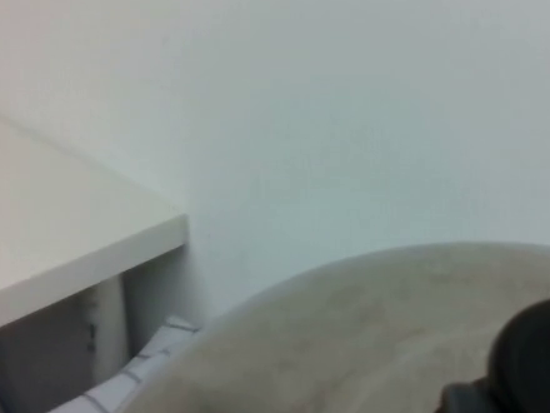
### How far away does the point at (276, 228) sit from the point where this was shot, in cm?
60.1 cm

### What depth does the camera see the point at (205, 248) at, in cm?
67.6 cm

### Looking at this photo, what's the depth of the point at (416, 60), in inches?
18.3 in

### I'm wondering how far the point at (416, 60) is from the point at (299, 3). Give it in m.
0.099 m

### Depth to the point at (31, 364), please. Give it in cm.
78.8 cm

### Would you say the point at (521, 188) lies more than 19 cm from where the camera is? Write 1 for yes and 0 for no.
1

